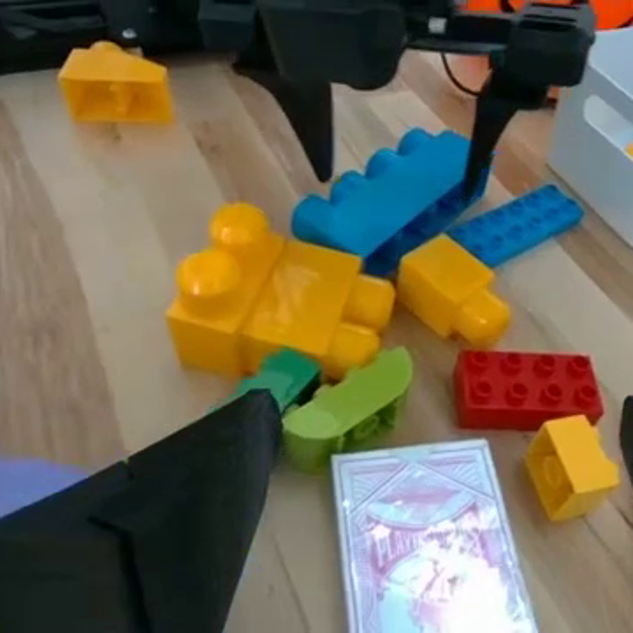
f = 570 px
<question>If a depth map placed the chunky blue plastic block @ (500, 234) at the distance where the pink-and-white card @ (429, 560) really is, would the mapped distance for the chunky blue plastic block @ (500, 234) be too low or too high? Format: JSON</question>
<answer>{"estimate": "too low"}</answer>
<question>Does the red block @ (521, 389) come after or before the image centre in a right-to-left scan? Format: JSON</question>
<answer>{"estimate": "before"}</answer>
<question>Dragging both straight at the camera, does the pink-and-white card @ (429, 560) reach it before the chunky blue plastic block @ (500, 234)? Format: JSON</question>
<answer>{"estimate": "yes"}</answer>
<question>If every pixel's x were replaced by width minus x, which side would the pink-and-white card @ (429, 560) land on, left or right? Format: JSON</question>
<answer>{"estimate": "left"}</answer>
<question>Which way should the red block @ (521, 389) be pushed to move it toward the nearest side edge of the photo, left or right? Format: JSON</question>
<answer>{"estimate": "right"}</answer>
